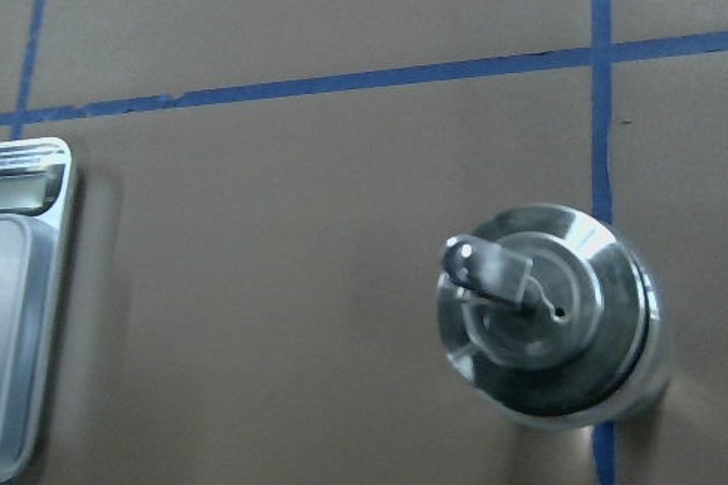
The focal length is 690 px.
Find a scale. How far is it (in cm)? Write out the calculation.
Pixel: (9, 191)
Endpoints: (10, 142), (10, 478)
Span in the image = 478 - 142 = 336 px
Actual span: about 22.5 cm
Distance = focal length * actual span / span in the image = 690 * 22.5 / 336 = 46.2 cm
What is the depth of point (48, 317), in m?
0.447
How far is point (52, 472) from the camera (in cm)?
45.4
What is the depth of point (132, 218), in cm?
46.5
